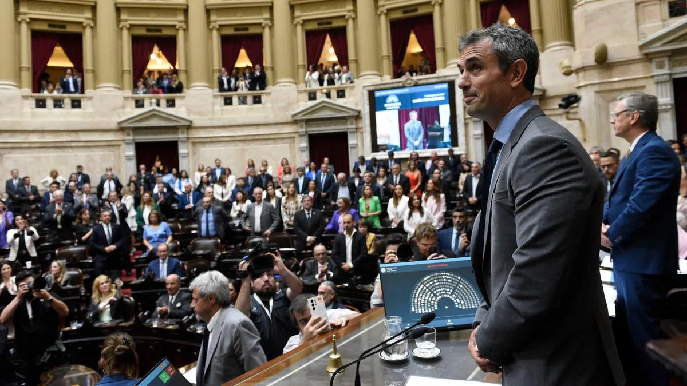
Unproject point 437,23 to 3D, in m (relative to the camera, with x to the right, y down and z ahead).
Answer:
(3.24, -5.89, 17.52)

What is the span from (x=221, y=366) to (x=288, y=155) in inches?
585

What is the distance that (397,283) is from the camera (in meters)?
2.48

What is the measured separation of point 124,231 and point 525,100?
919 cm

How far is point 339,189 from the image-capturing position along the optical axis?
1163cm

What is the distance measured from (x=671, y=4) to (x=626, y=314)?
10.7 meters

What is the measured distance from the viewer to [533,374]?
4.17 feet

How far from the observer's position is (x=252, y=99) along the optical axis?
711 inches

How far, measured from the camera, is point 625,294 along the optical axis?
8.37ft

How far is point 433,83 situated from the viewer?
16062 millimetres

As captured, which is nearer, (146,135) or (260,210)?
(260,210)

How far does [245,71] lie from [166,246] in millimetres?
11771

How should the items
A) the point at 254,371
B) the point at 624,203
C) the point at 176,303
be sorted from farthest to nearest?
the point at 176,303 → the point at 624,203 → the point at 254,371

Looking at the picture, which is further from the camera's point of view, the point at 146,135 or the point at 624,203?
the point at 146,135

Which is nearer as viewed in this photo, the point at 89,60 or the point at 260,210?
the point at 260,210

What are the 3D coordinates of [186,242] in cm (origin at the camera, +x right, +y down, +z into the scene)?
(-314, 100, 1011)

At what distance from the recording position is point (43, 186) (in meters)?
16.1

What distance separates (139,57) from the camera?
18.6 meters

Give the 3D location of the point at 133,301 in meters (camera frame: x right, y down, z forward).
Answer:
(-2.61, 1.36, 6.30)

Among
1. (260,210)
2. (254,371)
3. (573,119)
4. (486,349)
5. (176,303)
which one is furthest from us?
(573,119)

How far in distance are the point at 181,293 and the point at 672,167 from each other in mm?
5455

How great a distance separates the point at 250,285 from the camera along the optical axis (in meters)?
4.26

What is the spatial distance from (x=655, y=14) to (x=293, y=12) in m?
12.2
